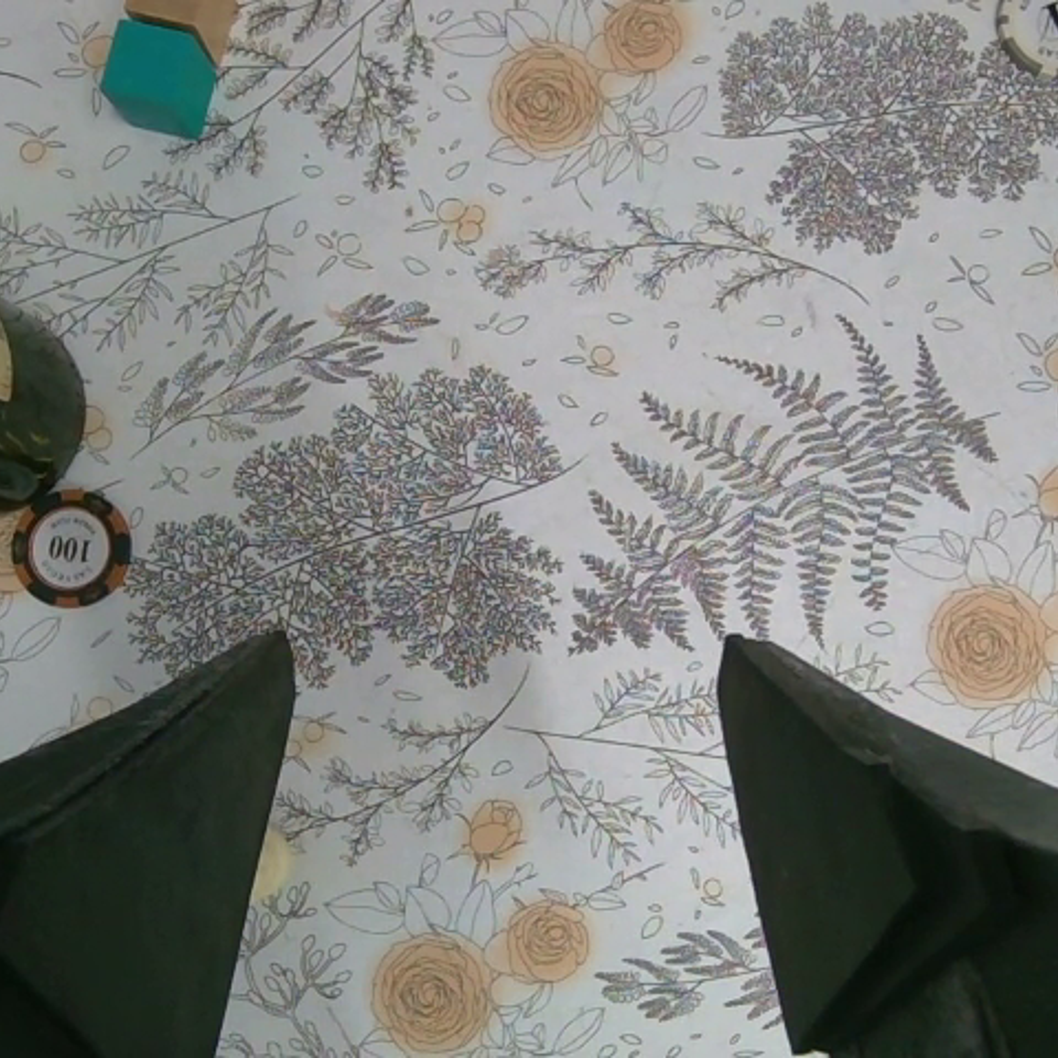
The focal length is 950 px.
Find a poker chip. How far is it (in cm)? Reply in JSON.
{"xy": [73, 545], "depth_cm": 31.5}
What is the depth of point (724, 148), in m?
0.325
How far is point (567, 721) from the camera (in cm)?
31.2
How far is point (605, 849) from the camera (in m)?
0.309
